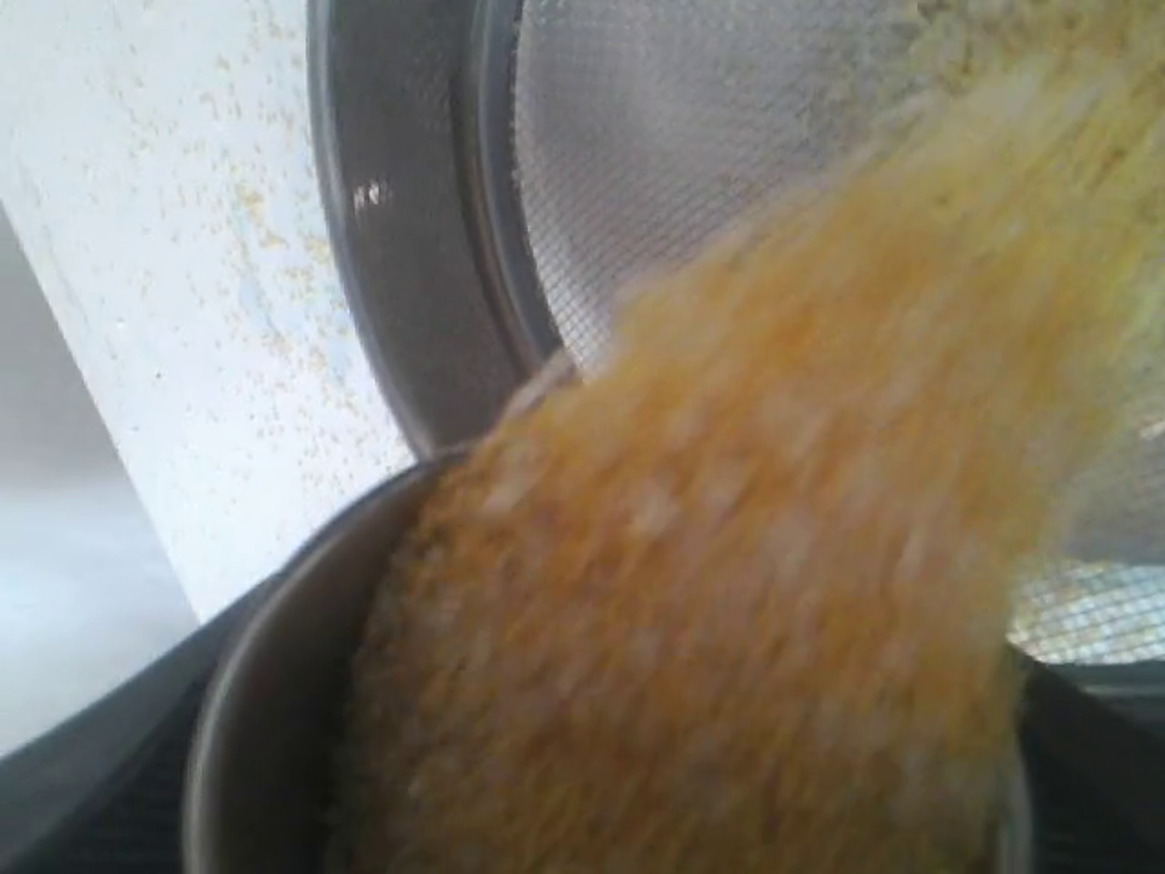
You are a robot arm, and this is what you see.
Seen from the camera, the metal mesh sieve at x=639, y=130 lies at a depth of 187 millimeters.
